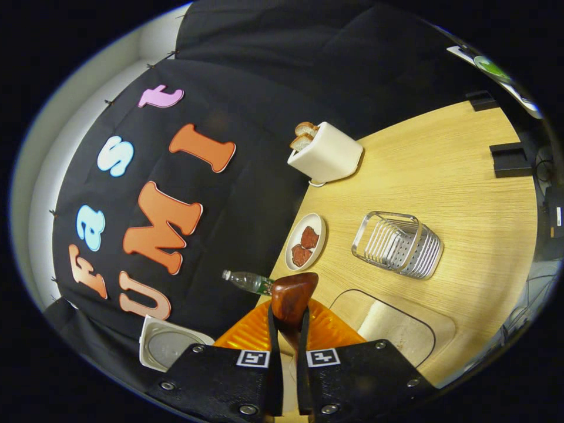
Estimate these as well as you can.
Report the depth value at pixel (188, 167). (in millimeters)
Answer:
714 millimeters.
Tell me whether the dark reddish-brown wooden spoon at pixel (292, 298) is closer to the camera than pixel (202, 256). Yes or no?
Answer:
Yes.
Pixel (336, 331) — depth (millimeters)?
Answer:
80 millimeters.
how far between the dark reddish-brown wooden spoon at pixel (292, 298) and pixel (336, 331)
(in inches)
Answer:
1.3 inches.
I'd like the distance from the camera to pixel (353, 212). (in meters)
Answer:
0.457 meters.
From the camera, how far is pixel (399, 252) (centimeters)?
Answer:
24.4 centimeters.
